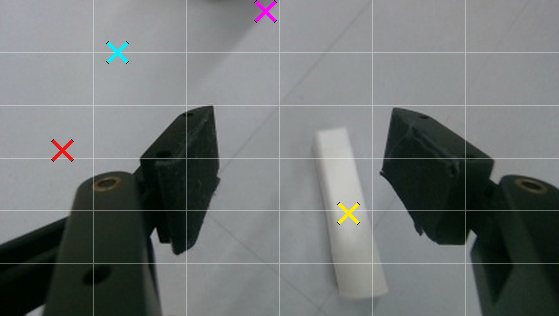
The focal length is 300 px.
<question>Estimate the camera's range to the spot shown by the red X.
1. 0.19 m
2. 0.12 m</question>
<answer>1. 0.19 m</answer>
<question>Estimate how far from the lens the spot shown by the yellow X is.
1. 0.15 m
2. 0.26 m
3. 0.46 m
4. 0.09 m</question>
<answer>1. 0.15 m</answer>
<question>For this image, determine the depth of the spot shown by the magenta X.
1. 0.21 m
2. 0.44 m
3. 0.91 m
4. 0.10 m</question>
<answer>1. 0.21 m</answer>
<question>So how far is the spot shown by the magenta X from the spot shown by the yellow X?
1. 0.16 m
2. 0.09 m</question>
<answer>1. 0.16 m</answer>
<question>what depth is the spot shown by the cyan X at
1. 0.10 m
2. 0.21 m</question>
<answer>2. 0.21 m</answer>
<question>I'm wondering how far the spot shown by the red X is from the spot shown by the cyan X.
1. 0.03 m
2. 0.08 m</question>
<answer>2. 0.08 m</answer>
